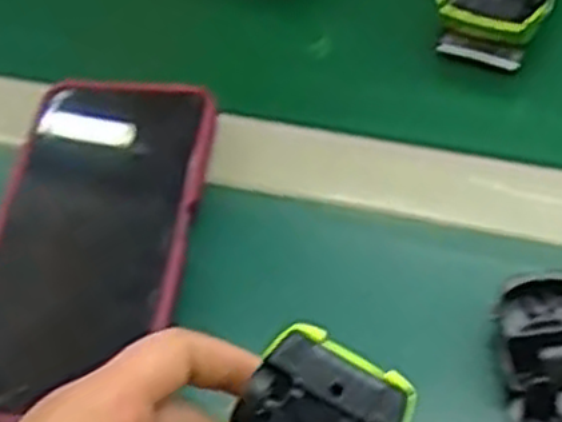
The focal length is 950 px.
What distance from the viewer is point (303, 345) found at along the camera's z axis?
1.029 ft

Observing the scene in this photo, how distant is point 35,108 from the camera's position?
0.451 m

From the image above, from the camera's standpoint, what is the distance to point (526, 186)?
0.410 m

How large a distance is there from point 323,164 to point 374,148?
24mm

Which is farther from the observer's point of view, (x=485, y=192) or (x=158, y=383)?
(x=485, y=192)

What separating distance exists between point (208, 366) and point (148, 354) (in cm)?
2.1

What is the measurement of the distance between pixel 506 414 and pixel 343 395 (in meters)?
0.079

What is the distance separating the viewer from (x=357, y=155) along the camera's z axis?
43.4 cm

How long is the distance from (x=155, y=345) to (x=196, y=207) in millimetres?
111

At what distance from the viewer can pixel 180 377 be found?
316mm

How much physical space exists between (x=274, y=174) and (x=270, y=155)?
1.0 centimetres

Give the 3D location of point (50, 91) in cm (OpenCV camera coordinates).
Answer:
(-10.4, -5.4, 44.6)

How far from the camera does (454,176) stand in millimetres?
418

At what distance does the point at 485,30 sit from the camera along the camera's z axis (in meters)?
0.450

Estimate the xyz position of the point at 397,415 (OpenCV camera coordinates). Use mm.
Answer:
(38, 66, 309)

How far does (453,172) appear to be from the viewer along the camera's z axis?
41.9 cm

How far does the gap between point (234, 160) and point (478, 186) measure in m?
0.111

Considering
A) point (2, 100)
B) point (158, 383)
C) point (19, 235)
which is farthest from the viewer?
point (2, 100)

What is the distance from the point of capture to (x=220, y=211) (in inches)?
16.66

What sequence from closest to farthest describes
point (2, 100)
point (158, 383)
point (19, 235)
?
point (158, 383) < point (19, 235) < point (2, 100)

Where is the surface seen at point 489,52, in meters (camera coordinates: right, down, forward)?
(0.101, -0.077, 0.456)
